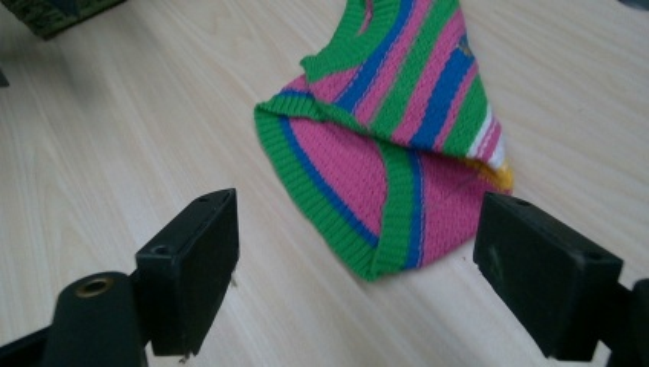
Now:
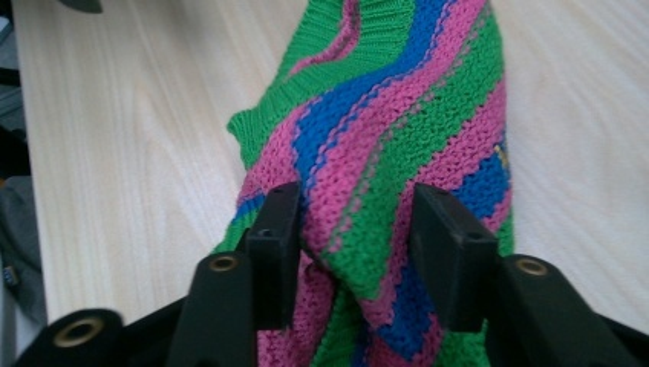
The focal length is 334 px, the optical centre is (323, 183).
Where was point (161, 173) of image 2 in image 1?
[57, 204]
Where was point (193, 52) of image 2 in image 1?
[80, 117]
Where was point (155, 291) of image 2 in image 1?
[53, 285]
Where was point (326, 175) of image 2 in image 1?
moved
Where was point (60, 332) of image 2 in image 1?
on the gripper
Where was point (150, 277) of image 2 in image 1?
[50, 276]
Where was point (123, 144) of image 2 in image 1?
[26, 189]
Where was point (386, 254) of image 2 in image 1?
moved
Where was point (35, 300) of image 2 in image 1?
out of view
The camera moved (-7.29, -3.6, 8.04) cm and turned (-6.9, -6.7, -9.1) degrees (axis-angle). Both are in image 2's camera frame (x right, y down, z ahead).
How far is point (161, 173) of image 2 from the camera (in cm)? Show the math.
Same point in image 1: (57, 204)
Lens distortion: small
Corrected for the turn = (57, 204) rotated by (6.9, 6.7, 9.1) degrees = (117, 127)
Shift in y = 127 − 173 = -46 px
Pixels from centre = 127 − 183 = -56 px
Depth = (focal length × move down − pixels from centre × move ahead) ÷ shift = (334 × (-3.6) − (-56) × 8.04) ÷ (-46) = (-1202.4 − (-450.24)) ÷ (-46) = -752.16 ÷ (-46) = 16.4 cm
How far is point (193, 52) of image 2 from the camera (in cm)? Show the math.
Same point in image 1: (80, 117)
Lens distortion: small
Corrected for the turn = (80, 117) rotated by (6.9, 6.7, 9.1) degrees = (143, 47)
Shift in x = 143 − 193 = -50 px
Pixels from centre = 143 − 323 = -180 px
Depth = (focal length × move right − pixels from centre × move ahead) ÷ shift = (334 × (-7.29) − (-180) × 8.04) ÷ (-50) = (-2434.86 − (-1447.2)) ÷ (-50) = -987.66 ÷ (-50) = 19.8 cm
